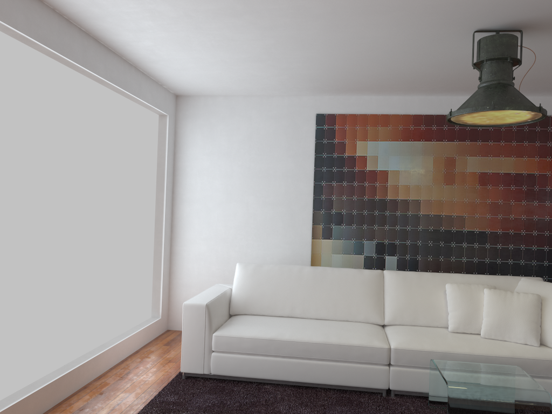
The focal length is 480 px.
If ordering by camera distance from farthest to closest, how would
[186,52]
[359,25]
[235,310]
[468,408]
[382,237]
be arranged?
[382,237], [235,310], [186,52], [359,25], [468,408]

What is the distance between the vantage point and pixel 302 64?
387 centimetres

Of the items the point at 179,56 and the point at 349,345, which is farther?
the point at 179,56

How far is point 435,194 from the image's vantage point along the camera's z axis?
186 inches

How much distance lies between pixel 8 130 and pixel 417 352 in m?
5.43

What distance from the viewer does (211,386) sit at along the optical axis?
3.47m

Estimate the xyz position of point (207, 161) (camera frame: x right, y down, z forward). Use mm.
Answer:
(-723, -477, 5068)

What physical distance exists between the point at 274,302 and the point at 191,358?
2.76 ft

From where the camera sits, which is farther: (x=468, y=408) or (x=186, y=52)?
(x=186, y=52)

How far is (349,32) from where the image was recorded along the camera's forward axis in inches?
124

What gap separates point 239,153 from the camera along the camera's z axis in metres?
5.02

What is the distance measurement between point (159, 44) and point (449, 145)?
114 inches

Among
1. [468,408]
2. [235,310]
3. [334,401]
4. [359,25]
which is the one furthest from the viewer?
[235,310]

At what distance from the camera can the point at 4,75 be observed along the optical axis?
232 inches

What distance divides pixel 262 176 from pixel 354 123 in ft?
3.55

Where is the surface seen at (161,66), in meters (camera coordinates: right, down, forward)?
(-0.97, -1.20, 4.05)

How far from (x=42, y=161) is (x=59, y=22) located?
362 cm

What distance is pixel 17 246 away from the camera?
5967 millimetres

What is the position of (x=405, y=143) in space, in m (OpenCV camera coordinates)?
(1.29, -0.64, 4.78)

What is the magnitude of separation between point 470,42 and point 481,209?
1.94m

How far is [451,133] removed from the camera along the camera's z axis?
4.72 metres

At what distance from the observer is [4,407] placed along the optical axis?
2654 millimetres

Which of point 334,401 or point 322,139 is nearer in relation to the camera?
point 334,401
